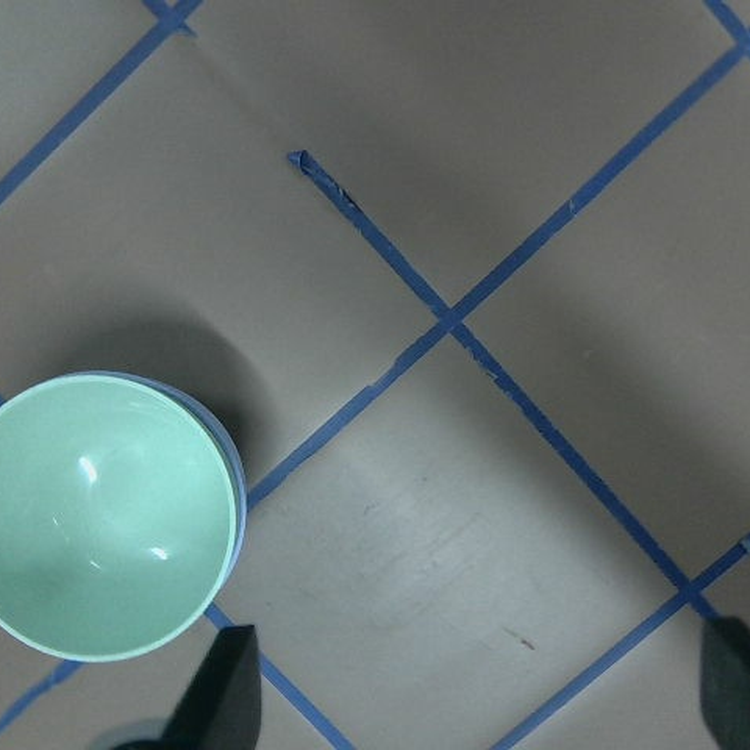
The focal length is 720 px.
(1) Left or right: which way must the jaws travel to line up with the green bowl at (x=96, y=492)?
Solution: Left.
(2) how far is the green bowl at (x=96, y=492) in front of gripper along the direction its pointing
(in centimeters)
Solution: Approximately 28.2 cm.
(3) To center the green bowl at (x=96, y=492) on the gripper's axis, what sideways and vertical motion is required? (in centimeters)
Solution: Left: 21.4 cm and down: 4.6 cm.
